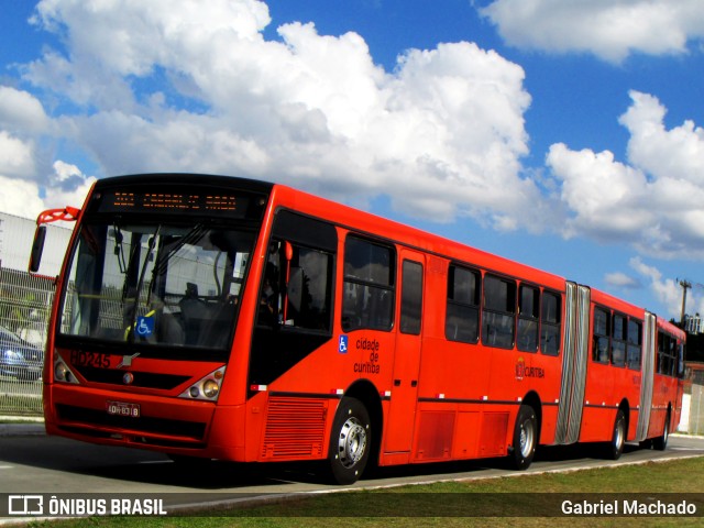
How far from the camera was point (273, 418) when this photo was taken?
1121cm

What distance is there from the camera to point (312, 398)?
1193 centimetres

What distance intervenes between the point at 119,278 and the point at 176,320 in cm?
87

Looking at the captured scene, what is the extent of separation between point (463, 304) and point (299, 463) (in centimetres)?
349

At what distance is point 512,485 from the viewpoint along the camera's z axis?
14203 millimetres

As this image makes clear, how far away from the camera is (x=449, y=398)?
50.8 ft

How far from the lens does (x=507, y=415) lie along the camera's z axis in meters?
17.7

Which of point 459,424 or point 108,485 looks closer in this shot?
point 108,485

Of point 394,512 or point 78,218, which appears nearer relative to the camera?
point 394,512

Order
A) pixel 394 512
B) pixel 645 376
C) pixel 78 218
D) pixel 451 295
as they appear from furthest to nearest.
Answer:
pixel 645 376, pixel 451 295, pixel 78 218, pixel 394 512

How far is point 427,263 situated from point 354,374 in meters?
2.67

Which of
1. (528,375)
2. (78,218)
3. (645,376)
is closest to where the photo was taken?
(78,218)

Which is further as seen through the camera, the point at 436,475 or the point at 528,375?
the point at 528,375

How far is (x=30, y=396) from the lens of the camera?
64.7ft

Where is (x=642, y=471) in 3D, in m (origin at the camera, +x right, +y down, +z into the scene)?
(5.28, 3.76, 19.47)

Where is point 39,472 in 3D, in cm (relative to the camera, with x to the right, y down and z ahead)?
(-332, 221, 1138)

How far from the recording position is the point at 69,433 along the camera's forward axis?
447 inches

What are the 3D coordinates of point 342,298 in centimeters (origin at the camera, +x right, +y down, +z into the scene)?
(-11, 40, 1252)

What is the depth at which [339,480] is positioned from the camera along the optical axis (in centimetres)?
1249

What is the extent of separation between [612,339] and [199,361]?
1472 cm

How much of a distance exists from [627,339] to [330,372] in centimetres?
1414

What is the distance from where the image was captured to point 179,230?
11.3 m

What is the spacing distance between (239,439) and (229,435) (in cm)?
12
